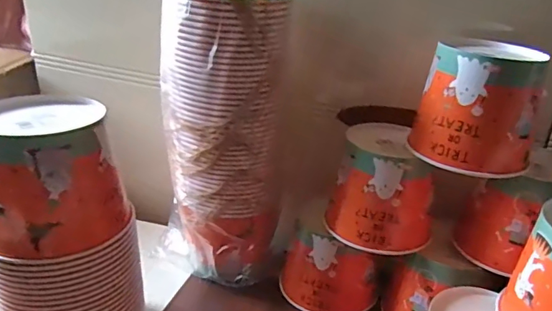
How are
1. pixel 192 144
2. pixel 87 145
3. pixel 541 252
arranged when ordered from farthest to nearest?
1. pixel 192 144
2. pixel 87 145
3. pixel 541 252

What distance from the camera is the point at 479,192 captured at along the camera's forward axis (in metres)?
0.60

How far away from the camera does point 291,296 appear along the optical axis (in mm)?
724

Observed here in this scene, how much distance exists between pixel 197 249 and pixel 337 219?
9.43 inches

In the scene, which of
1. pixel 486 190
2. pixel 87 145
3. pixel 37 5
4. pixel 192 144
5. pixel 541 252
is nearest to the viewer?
pixel 541 252

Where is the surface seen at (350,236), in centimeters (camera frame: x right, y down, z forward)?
(10.5, 11.3, 63.4)

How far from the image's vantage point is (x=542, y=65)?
0.52 m

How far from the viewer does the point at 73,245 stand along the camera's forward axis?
536mm

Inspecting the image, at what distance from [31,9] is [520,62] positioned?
34.58 inches

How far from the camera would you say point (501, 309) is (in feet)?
1.67

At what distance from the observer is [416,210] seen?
24.18 inches

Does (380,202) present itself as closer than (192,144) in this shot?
Yes

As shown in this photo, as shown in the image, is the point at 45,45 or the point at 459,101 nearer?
the point at 459,101

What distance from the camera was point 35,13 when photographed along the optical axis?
97.2 centimetres

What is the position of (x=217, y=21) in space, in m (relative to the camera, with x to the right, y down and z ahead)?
(-0.067, -0.158, 0.585)

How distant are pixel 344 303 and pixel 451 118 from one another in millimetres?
316

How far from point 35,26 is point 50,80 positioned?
0.10 m

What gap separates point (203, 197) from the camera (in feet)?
2.25

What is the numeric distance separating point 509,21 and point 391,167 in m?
0.50

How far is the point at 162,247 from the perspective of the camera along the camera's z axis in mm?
826

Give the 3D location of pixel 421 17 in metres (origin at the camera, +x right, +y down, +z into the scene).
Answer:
(0.295, -0.273, 0.931)

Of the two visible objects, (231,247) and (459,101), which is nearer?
(459,101)

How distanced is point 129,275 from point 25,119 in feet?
0.71
